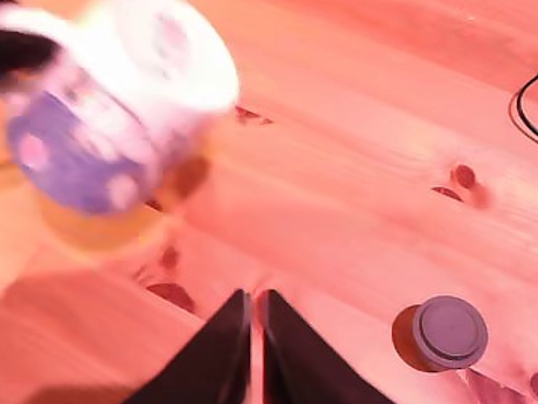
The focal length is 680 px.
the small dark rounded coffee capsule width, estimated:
3.5cm.
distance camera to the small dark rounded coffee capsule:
34.1cm.
